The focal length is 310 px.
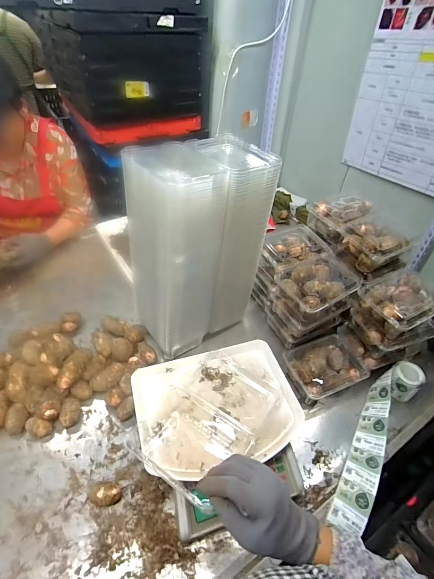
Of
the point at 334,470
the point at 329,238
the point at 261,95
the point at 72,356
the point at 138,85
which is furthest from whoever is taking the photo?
the point at 261,95

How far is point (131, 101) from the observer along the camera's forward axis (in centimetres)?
107.2

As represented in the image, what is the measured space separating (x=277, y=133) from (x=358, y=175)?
490 mm

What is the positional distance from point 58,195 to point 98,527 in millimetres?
1032

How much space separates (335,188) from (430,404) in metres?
0.845

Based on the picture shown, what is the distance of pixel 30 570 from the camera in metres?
0.502

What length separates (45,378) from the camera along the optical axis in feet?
2.180

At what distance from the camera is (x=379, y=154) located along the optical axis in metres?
1.043

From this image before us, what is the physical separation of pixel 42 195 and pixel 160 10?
71.1cm

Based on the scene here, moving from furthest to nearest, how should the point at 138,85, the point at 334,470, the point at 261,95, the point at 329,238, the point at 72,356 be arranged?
the point at 261,95 → the point at 138,85 → the point at 329,238 → the point at 72,356 → the point at 334,470

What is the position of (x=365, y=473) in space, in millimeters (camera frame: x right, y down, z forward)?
(290, 360, 606)

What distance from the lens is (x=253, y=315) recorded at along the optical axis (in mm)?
957

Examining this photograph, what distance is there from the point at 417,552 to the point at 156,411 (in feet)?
1.907

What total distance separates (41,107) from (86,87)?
1.486 meters

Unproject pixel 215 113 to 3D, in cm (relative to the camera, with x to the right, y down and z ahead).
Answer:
(-0.6, -70.2, 124.0)

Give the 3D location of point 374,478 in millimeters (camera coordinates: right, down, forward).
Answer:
(303, 365, 599)

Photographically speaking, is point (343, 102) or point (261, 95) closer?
point (343, 102)

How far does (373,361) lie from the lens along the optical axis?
77.2 cm

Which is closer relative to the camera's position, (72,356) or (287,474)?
(287,474)

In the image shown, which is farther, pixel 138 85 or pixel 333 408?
pixel 138 85

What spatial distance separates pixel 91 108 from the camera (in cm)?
101.9

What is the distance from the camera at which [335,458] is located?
25.90 inches

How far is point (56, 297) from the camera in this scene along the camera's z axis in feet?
3.242
